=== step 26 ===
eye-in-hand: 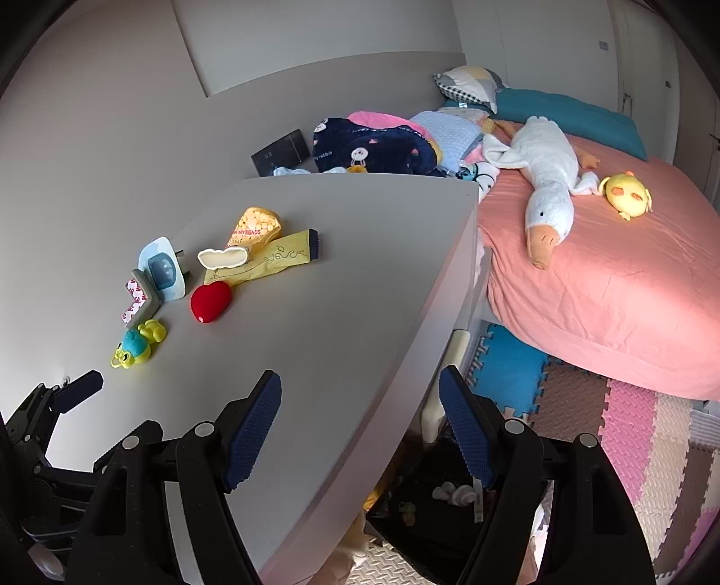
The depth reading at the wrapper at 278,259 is 251 millimetres.
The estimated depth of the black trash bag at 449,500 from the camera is 600 millimetres.
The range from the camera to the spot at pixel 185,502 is 43 millimetres.
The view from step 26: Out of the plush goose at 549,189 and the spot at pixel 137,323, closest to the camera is the spot at pixel 137,323.
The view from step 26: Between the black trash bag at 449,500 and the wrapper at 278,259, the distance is 763 millimetres.
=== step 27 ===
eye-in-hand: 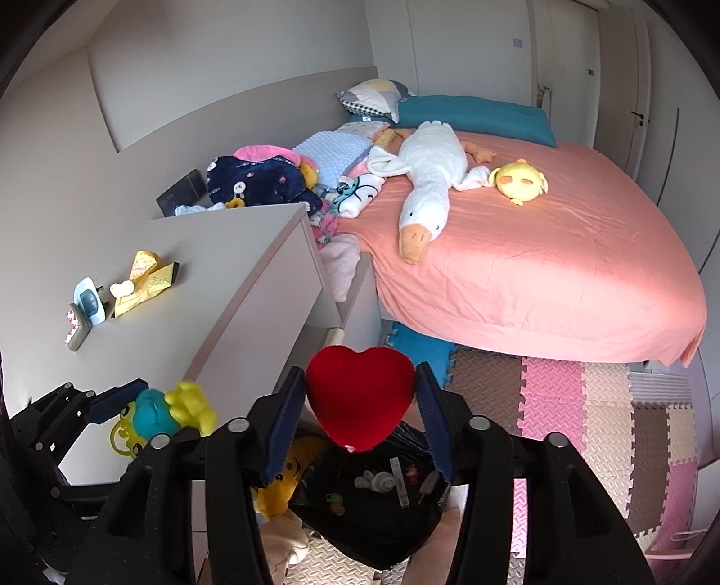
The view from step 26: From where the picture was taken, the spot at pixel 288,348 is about 207 millimetres away.
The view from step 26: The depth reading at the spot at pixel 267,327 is 226 millimetres.
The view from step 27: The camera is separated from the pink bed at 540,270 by 656 millimetres.
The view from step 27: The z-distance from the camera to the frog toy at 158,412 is 123 millimetres.
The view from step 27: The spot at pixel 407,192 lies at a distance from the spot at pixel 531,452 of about 947 millimetres.
